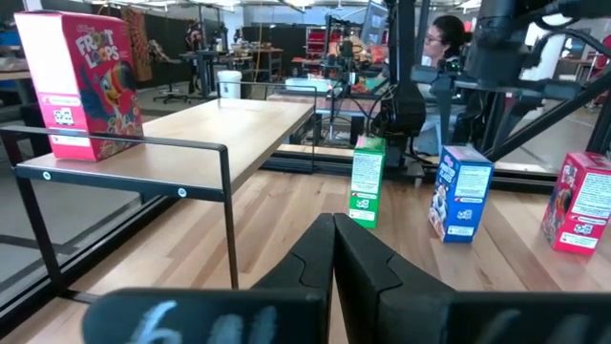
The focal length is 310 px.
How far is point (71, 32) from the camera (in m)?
0.24
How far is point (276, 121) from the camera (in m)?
0.45
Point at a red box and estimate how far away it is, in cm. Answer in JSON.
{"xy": [578, 213], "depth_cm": 39.7}
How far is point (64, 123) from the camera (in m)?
0.26
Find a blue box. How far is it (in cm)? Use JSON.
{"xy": [465, 168], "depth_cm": 39.6}
